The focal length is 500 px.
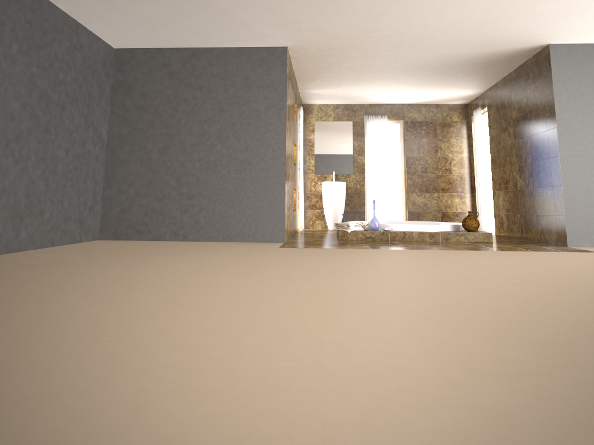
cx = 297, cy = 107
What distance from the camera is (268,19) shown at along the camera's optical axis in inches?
222

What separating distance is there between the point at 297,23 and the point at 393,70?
2498 millimetres

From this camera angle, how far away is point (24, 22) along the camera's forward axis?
475 centimetres

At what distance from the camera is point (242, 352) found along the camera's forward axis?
5.10 feet

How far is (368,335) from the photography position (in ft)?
5.83

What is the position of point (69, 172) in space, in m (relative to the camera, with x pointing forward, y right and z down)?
(5.55, -2.52, 0.72)

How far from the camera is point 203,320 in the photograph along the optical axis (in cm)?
197

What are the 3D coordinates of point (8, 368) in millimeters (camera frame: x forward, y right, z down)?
(1385, -798, 722)

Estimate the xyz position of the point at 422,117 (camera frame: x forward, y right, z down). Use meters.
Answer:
(10.12, 2.52, 0.21)

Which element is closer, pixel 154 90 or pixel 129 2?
pixel 129 2

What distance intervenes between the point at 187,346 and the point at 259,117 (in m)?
4.85

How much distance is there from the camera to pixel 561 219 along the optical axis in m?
6.04

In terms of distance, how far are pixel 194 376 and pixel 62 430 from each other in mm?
386

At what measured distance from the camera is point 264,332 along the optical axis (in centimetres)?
180

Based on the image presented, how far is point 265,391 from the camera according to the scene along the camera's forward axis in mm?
1232

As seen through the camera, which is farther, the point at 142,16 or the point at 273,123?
the point at 273,123

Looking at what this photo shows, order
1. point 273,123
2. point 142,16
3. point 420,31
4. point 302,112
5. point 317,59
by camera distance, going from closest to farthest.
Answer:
point 142,16
point 420,31
point 273,123
point 317,59
point 302,112

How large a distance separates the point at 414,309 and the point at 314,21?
3.94 metres

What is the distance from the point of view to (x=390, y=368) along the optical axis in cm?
142

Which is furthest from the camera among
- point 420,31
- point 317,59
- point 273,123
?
point 317,59

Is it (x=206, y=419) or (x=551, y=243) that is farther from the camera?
(x=551, y=243)

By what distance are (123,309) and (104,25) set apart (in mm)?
4416

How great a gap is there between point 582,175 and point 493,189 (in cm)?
255
